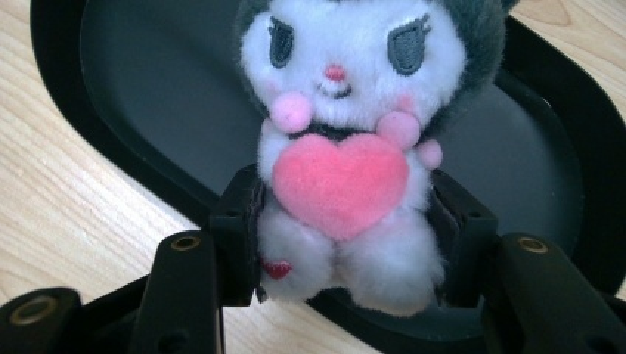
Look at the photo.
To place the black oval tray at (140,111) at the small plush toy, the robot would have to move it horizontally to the right in the image.
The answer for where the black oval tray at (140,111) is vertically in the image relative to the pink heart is up.
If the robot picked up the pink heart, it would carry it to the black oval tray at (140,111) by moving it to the left in the frame.
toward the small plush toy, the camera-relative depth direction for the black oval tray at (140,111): closer
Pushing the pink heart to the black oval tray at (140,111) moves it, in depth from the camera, farther
